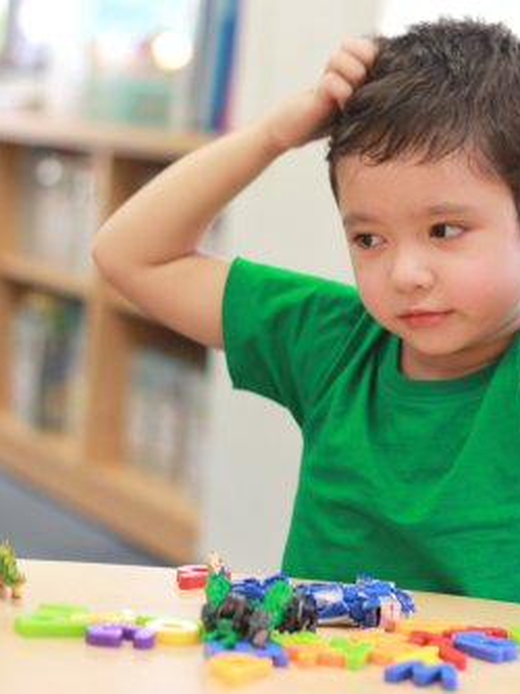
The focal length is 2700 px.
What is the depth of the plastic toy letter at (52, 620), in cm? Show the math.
Edges: (14, 620), (91, 620)
Real size ≈ 3.9 cm
Apparent size = 91 - 14 = 77 px
Distance = focal length * real size / apparent size = 2700 * 3.9 / 77 = 136.8 cm
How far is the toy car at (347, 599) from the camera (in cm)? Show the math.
Edges: (295, 591), (409, 592)
Real size ≈ 6.0 cm
Apparent size = sqrt((409 - 295)^2 + (592 - 591)^2) = 114 px
Distance = focal length * real size / apparent size = 2700 * 6.0 / 114 = 142.1 cm
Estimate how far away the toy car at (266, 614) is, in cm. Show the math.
Edges: (201, 607), (316, 619)
Real size ≈ 6.0 cm
Apparent size = sqrt((316 - 201)^2 + (619 - 607)^2) = 116 px
Distance = focal length * real size / apparent size = 2700 * 6.0 / 116 = 139.7 cm
